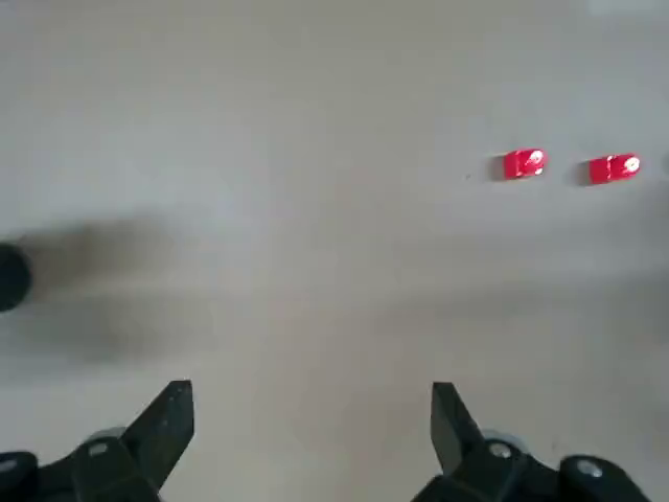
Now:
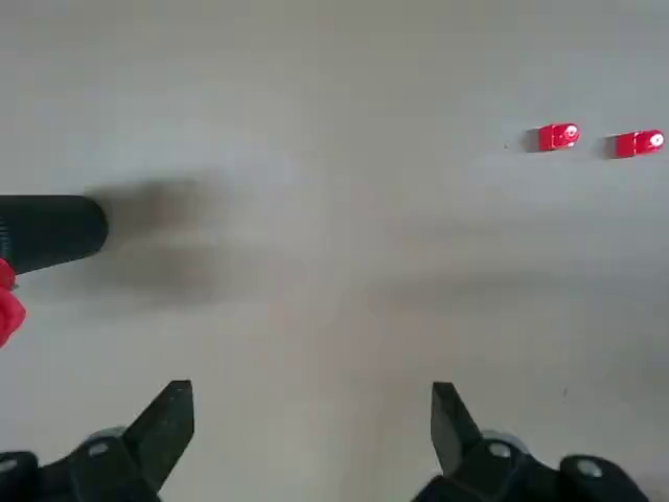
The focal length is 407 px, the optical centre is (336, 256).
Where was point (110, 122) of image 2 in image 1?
[34, 162]
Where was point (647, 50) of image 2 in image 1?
[612, 71]
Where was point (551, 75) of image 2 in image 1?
[513, 98]
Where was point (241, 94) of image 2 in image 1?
[178, 128]
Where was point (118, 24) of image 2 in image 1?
[42, 57]
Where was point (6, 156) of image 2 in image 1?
out of view
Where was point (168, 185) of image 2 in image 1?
[99, 229]
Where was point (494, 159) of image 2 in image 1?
[458, 189]
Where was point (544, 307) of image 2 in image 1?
[523, 352]
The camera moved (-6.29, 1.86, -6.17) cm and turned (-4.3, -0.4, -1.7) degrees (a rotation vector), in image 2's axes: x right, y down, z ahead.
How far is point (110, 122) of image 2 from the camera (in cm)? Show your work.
Match in image 1: (34, 162)
Lens distortion: small
With the camera's turn undone = (34, 162) rotated by (4.3, 0.4, 1.7) degrees = (35, 121)
Parallax in x = 35 - 110 = -75 px
Pixels from centre = 35 - 336 = -301 px
Depth = (focal length * move right - pixels from centre * move ahead) / parallax = (407 * (-6.29) - (-301) * (-6.17)) / (-75) = (-2560.03 - 1857.17) / (-75) = -4417.2 / (-75) = 58.9 cm
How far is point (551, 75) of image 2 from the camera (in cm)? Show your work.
Match in image 1: (513, 98)
Lens distortion: small
With the camera's turn undone = (513, 98) rotated by (4.3, 0.4, 1.7) degrees = (527, 67)
Parallax in x = 527 - 551 = -24 px
Pixels from centre = 527 - 336 = 191 px
Depth = (focal length * move right - pixels from centre * move ahead) / parallax = (407 * (-6.29) - 191 * (-6.17)) / (-24) = (-2560.03 - (-1178.47)) / (-24) = -1381.56 / (-24) = 57.6 cm
